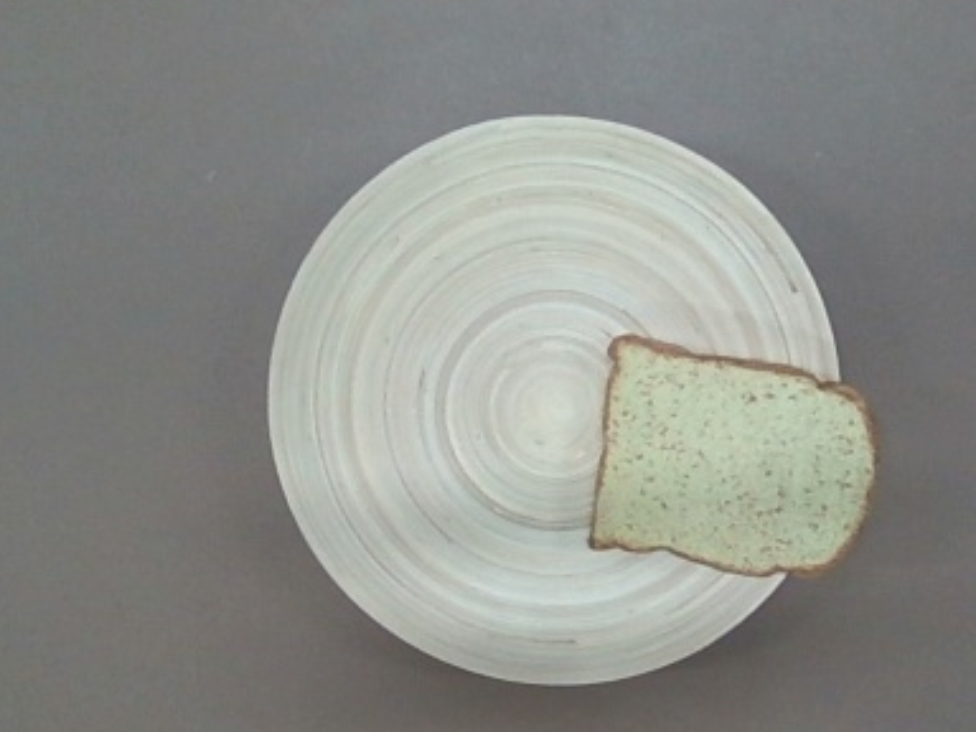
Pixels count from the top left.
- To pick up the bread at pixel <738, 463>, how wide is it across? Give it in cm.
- 13.7 cm
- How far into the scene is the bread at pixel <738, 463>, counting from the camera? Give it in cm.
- 50.4 cm
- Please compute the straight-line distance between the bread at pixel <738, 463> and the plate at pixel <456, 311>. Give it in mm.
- 169 mm
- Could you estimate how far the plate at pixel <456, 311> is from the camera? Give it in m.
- 0.523 m
